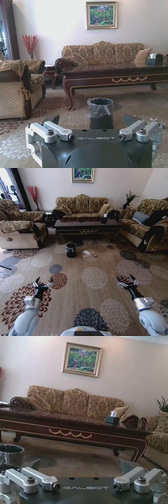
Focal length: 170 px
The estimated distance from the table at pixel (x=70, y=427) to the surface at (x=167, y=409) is 2.74 meters.
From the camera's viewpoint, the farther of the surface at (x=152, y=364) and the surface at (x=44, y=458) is the surface at (x=152, y=364).
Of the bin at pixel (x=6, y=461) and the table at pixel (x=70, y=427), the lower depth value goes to the bin.
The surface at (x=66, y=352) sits 3.69 meters from the camera.
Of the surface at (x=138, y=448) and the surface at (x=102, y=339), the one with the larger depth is the surface at (x=102, y=339).
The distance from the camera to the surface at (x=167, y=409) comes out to 3.68 meters.
